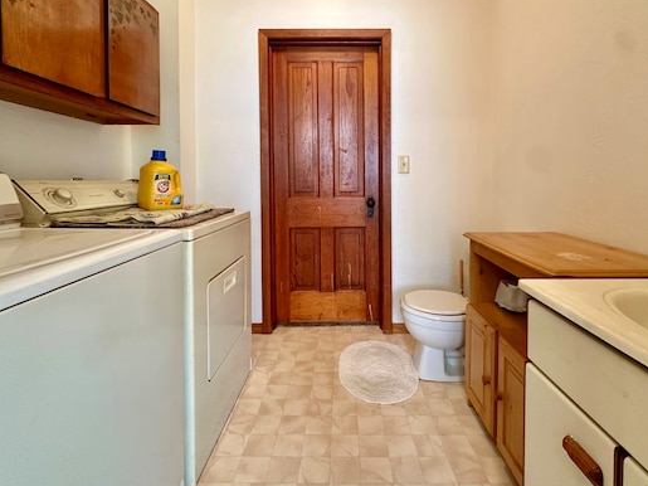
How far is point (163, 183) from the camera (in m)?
1.463
